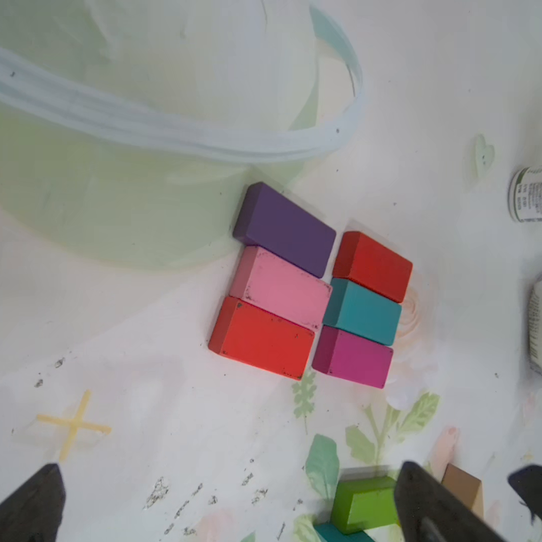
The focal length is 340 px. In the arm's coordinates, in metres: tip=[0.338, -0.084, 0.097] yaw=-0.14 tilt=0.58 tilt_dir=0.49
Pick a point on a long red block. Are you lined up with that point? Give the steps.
Long red block: at (252, 336)
Spot straight below the gripper: (151, 374)
Error right in the picture ≈ 0.053 m
Error up in the picture ≈ 0.015 m
Picture right, in the arm's axes = (cos(yaw), sin(yaw)) = (cos(-0.14), sin(-0.14)) = (0.990, -0.140)
Picture up, in the arm's axes = (-sin(yaw), cos(yaw)) = (0.140, 0.990)
Move = error right × picture right + error up × picture up = 0.053 × (0.990, -0.140) + 0.015 × (0.140, 0.990) = (0.055, 0.007) m
Target = tip + move = (0.338, -0.084) + (0.055, 0.007) = (0.393, -0.077) m
Distance to move = √(0.055² + 0.007²) = 0.055 m
Lined up (within 0.02 m)? 0.055 ≥ 0.02, so no
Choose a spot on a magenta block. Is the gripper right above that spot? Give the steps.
Magenta block: at (350, 357)
Spot straight below the gripper: (151, 374)
Error right in the picture ≈ 0.129 m
Error up in the picture ≈ -0.009 m (measured parallel to the ground, though from here the point appears above the landing spot)
Picture right, in the arm's axes = (cos(yaw), sin(yaw)) = (cos(-0.14), sin(-0.14)) = (0.990, -0.140)
Picture up, in the arm's axes = (-sin(yaw), cos(yaw)) = (0.140, 0.990)
Move = error right × picture right + error up × picture up = 0.129 × (0.990, -0.140) + (-0.009) × (0.140, 0.990) = (0.126, -0.027) m
Target = tip + move = (0.338, -0.084) + (0.126, -0.027) = (0.464, -0.111) m
Distance to move = √(0.126² + (-0.027)²) = 0.129 m
Lined up (within 0.02 m)? 0.129 ≥ 0.02, so no
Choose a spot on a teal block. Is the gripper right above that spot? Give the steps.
Teal block: at (363, 313)
Spot straight below the gripper: (151, 374)
Error right in the picture ≈ 0.140 m
Error up in the picture ≈ 0.018 m
Picture right, in the arm's axes = (cos(yaw), sin(yaw)) = (cos(-0.14), sin(-0.14)) = (0.990, -0.140)
Picture up, in the arm's axes = (-sin(yaw), cos(yaw)) = (0.140, 0.990)
Move = error right × picture right + error up × picture up = 0.140 × (0.990, -0.140) + 0.018 × (0.140, 0.990) = (0.141, -0.002) m
Target = tip + move = (0.338, -0.084) + (0.141, -0.002) = (0.479, -0.086) m
Distance to move = √(0.141² + (-0.002)²) = 0.141 m
Lined up (within 0.02 m)? 0.141 ≥ 0.02, so no
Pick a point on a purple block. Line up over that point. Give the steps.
Purple block: at (276, 225)
Spot straight below the gripper: (151, 374)
Error right in the picture ≈ 0.069 m
Error up in the picture ≈ 0.071 m
Picture right, in the arm's axes = (cos(yaw), sin(yaw)) = (cos(-0.14), sin(-0.14)) = (0.990, -0.140)
Picture up, in the arm's axes = (-sin(yaw), cos(yaw)) = (0.140, 0.990)
Move = error right × picture right + error up × picture up = 0.069 × (0.990, -0.140) + 0.071 × (0.140, 0.990) = (0.078, 0.061) m
Target = tip + move = (0.338, -0.084) + (0.078, 0.061) = (0.416, -0.023) m
Distance to move = √(0.078² + 0.061²) = 0.099 m
Lined up already (within 0.02 m)? 0.099 ≥ 0.02, so no
